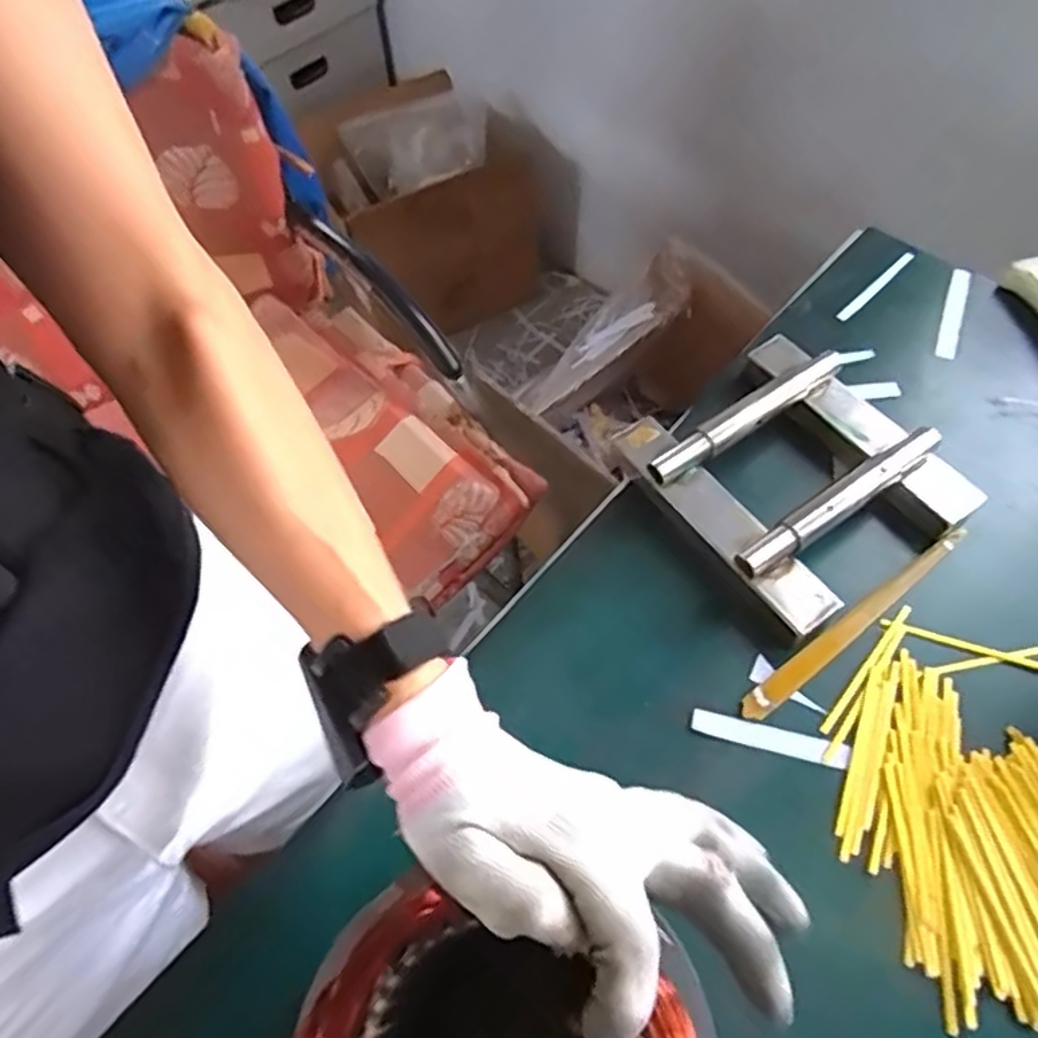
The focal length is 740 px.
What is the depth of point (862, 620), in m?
0.497
